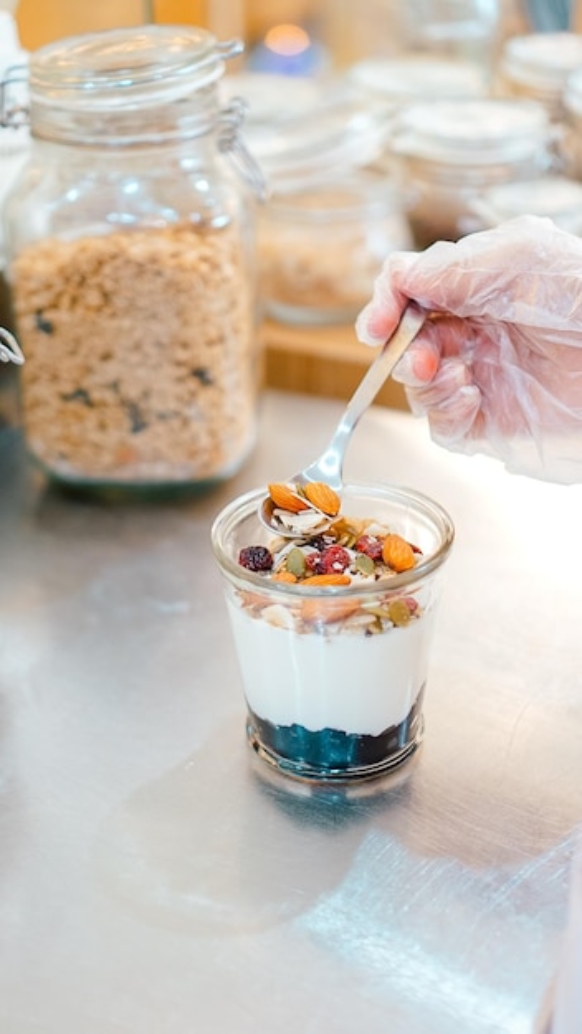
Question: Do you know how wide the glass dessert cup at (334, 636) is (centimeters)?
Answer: 7.4 cm

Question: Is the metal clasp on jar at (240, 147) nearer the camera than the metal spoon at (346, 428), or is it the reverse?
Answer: the metal spoon

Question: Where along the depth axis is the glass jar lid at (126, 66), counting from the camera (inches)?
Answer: 34.5 in

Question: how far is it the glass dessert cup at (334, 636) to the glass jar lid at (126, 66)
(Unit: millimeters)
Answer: 293 mm

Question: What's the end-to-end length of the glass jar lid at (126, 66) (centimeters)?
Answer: 9.2 cm

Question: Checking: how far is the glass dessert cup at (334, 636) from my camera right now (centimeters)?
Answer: 73.7 cm

